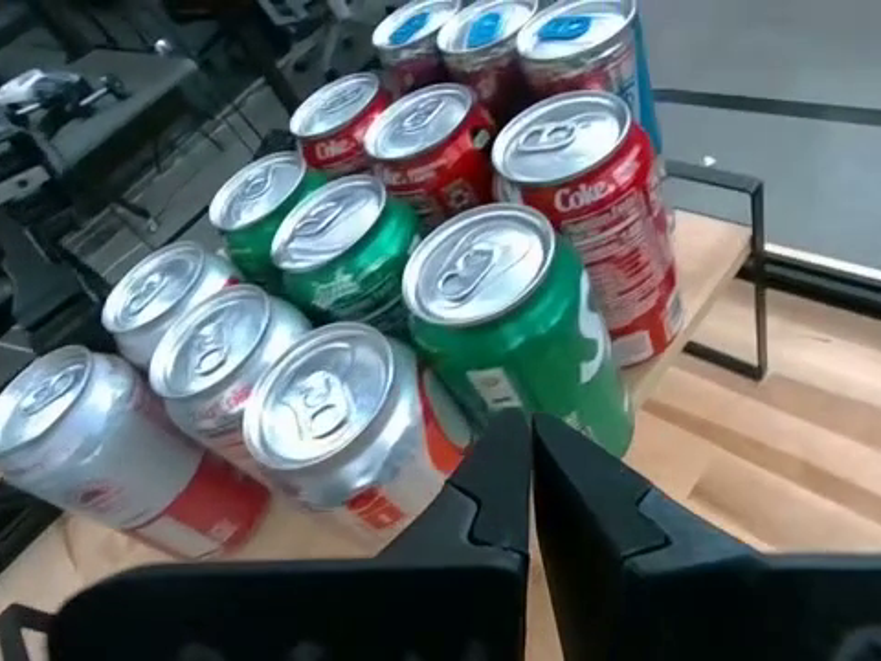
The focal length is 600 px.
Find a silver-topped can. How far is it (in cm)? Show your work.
Pixel: (235, 333)
Endpoints: (196, 437), (251, 287)
Size in the image = sqrt((251 - 196)^2 + (437 - 287)^2) = 160 px
Physical size: about 6.2 cm
Distance = focal length * physical size / size in the image = 600 * 6.2 / 160 = 23.2 cm
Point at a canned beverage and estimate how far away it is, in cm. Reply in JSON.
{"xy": [79, 439], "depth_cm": 24.1}
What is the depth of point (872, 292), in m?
0.42
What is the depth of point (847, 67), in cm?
183.5
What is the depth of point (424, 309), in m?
0.20
